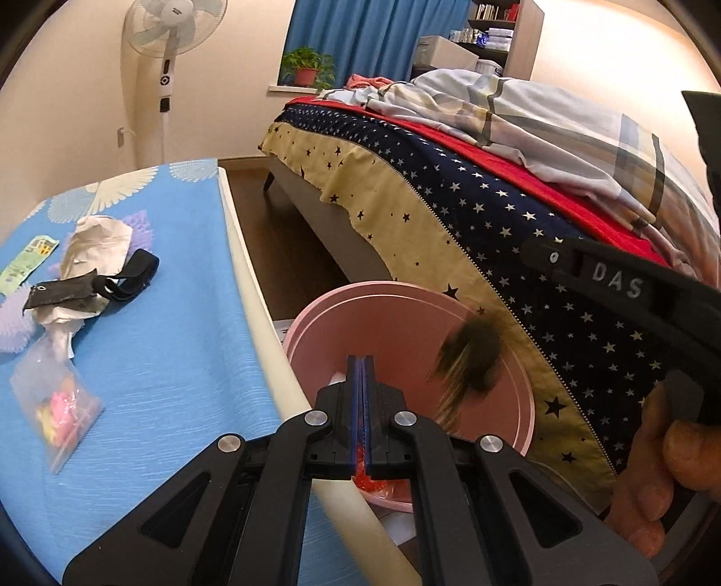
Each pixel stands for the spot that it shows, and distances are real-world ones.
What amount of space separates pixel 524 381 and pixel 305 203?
683mm

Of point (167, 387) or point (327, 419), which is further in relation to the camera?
point (167, 387)

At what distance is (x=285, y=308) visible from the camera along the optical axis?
2.310ft

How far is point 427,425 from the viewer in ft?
0.242

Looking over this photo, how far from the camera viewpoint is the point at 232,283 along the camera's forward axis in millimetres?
205

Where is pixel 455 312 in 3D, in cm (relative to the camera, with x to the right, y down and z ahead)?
(11.6, 2.2, 32.5)

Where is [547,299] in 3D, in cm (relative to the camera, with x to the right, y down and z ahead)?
(18.8, 0.4, 23.5)

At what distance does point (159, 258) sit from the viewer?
0.220m

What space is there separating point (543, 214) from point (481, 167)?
4.16 inches

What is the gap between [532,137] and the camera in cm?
29.1

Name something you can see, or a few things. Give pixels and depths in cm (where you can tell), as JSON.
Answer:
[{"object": "table", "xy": [171, 361], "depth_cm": 15.0}, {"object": "clear bag", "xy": [59, 406]}]

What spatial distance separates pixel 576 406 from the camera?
206 millimetres

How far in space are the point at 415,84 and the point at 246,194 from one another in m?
0.911

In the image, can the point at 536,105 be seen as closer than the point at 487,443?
No

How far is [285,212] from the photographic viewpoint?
1094 mm

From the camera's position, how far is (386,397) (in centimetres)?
9.2

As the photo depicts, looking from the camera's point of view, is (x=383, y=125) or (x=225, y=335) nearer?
(x=225, y=335)

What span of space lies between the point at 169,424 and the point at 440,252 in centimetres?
33.9
